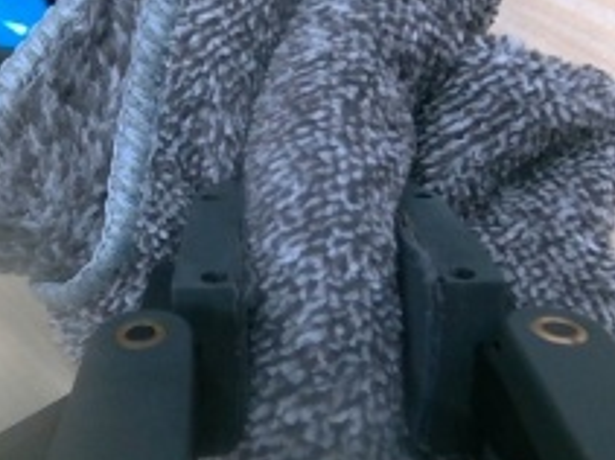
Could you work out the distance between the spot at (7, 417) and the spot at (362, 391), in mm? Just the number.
81
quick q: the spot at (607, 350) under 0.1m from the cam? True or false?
True.
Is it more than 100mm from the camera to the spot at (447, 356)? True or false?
False.
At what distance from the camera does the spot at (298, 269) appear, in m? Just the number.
0.076
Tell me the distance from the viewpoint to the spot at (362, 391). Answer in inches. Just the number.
2.9
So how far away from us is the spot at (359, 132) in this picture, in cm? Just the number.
8.3
